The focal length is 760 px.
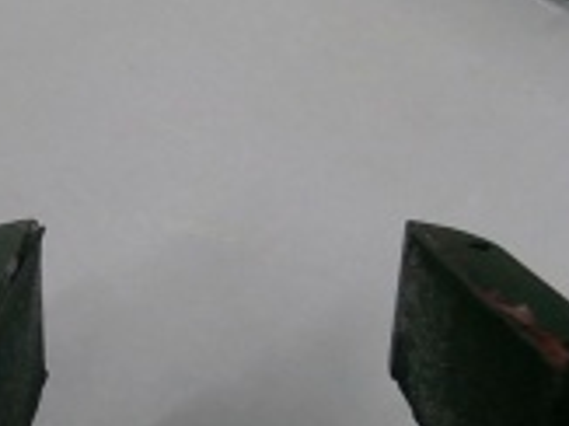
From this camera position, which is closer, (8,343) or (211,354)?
(8,343)

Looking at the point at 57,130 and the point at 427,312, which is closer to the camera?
the point at 427,312

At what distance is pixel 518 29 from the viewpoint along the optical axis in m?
0.208

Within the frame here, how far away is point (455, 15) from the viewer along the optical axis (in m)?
0.210

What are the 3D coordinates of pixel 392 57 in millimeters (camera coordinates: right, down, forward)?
(25, -38, 196)

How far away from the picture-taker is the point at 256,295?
5.62 inches

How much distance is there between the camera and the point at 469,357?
8.6 cm

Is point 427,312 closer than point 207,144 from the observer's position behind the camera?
Yes

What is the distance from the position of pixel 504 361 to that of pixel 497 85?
12.4cm

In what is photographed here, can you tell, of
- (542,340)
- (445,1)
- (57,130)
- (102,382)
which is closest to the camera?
(542,340)

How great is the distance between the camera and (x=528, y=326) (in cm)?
7.8

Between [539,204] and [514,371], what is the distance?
95 millimetres

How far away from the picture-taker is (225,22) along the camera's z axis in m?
0.200

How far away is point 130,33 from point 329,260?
0.279 feet

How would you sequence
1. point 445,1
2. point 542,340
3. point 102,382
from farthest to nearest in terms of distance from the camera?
1. point 445,1
2. point 102,382
3. point 542,340

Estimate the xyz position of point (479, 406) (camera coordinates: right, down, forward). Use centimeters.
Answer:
(2.0, 2.1, 8.4)

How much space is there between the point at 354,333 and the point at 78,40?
105 millimetres

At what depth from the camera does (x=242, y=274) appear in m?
0.146

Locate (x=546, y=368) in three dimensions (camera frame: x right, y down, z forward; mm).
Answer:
(23, 14, 74)

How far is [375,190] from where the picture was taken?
0.165 metres

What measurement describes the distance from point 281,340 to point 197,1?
0.107 m

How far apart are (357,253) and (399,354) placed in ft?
0.167

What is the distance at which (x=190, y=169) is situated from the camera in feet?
0.533
